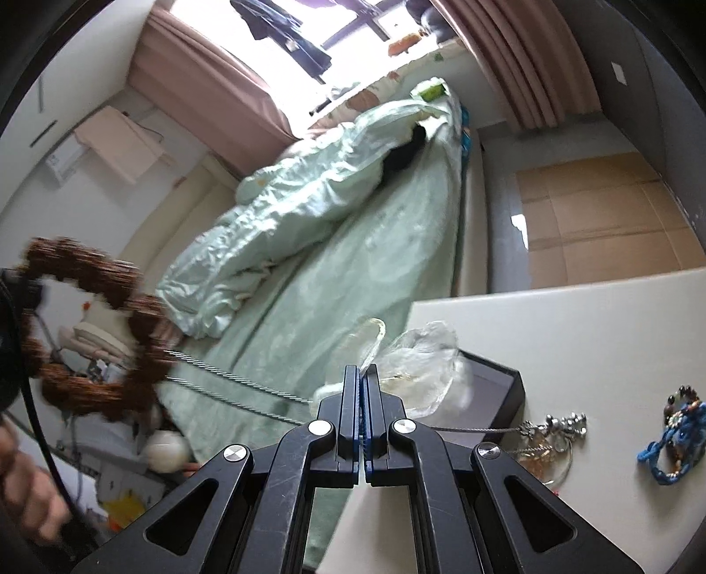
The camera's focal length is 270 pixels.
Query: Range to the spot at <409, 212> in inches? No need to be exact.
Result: 20 in
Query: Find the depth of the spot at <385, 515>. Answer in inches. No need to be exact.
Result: 8 in
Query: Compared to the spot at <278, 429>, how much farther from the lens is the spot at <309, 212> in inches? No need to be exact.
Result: 11 in
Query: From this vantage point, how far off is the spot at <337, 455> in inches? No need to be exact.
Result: 3 in
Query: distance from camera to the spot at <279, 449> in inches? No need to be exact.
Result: 3 in
